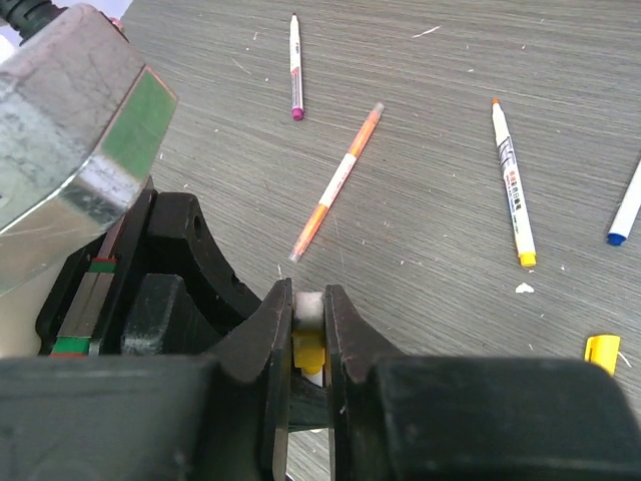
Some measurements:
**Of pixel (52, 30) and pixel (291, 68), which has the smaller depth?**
Pixel (52, 30).

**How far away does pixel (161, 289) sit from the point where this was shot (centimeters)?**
Roughly 10.2 cm.

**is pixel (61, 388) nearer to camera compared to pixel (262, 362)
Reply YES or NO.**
YES.

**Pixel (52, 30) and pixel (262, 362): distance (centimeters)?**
Roughly 6.7 cm.

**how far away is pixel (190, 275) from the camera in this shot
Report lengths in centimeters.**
Roughly 12.7 cm.

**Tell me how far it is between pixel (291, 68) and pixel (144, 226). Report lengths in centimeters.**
Roughly 31.5 cm.

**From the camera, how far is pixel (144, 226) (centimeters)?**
Roughly 11.6 cm.

